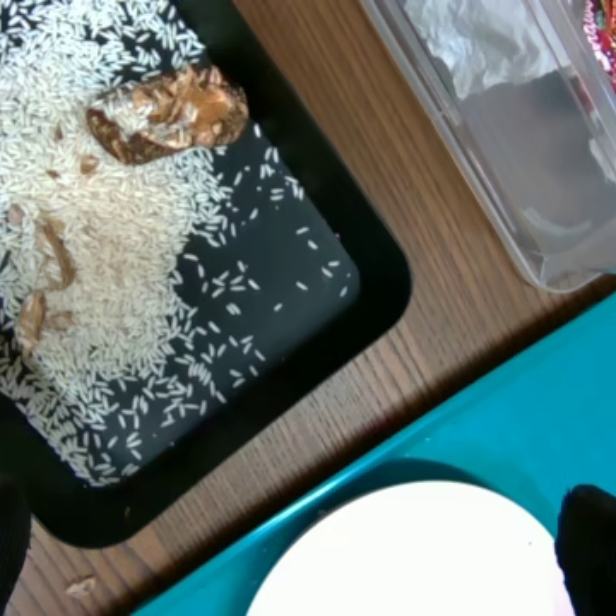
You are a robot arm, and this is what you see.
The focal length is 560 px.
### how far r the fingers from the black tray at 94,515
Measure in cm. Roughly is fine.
18 cm

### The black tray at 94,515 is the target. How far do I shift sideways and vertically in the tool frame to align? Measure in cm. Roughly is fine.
left by 9 cm, down by 11 cm

